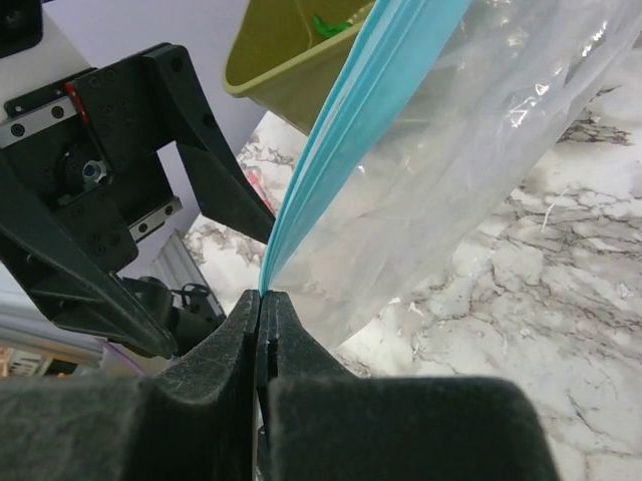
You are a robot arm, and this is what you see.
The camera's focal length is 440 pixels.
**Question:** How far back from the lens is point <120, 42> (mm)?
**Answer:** Its depth is about 639 mm.

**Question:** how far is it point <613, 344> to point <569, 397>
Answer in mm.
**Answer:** roughly 45 mm

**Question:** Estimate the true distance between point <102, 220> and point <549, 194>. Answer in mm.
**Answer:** I'd say 338 mm.

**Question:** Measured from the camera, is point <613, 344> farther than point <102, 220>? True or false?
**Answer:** True

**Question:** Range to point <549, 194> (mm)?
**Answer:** Estimated at 371 mm.

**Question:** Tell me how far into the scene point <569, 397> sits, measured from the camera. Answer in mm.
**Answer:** That's 304 mm.

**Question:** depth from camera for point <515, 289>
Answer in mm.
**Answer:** It's 358 mm away.

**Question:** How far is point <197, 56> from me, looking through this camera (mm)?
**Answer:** It's about 704 mm away.

